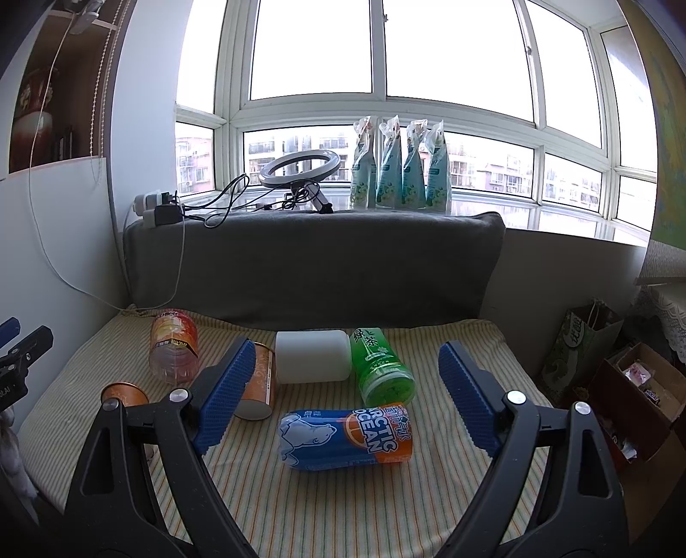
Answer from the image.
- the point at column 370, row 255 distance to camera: 46.3 centimetres
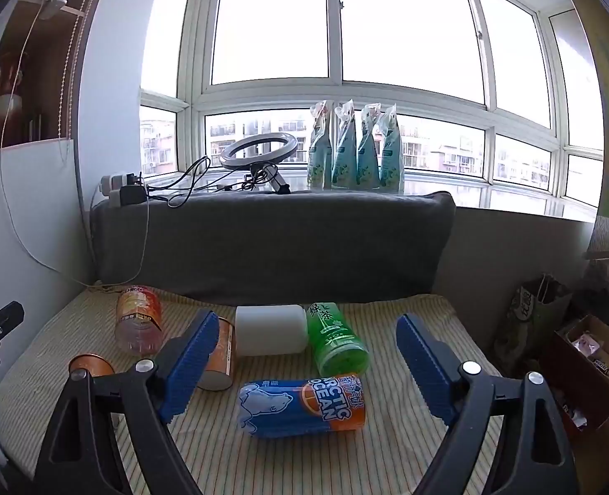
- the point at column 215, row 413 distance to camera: 24.3 centimetres
